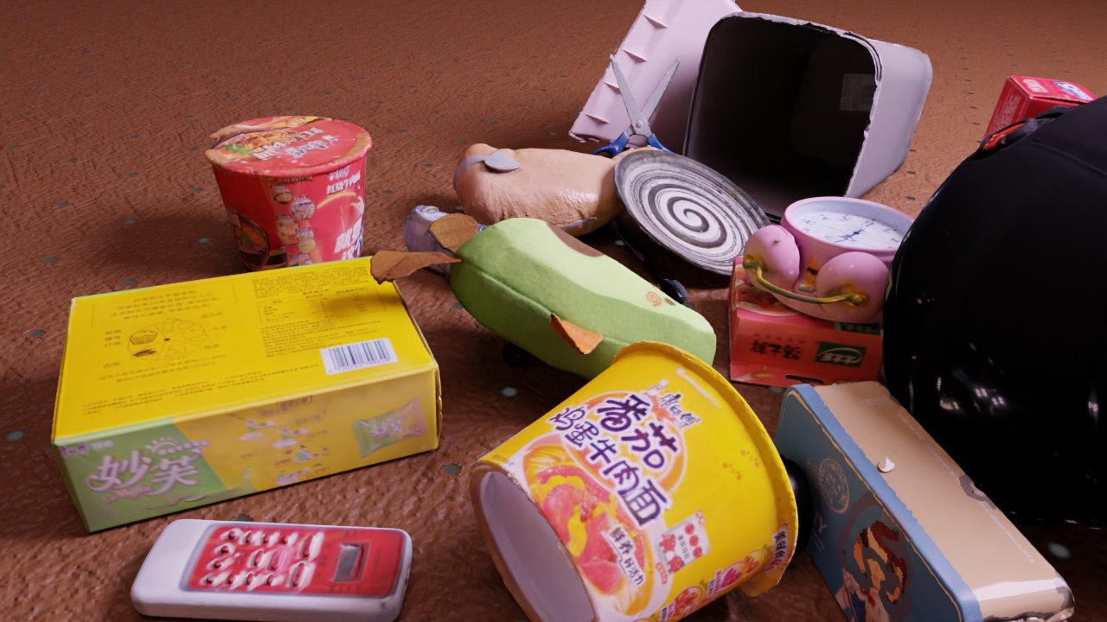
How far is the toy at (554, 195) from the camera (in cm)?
79.3
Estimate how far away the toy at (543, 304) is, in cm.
55.7
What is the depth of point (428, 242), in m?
0.68
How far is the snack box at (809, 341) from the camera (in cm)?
62.5
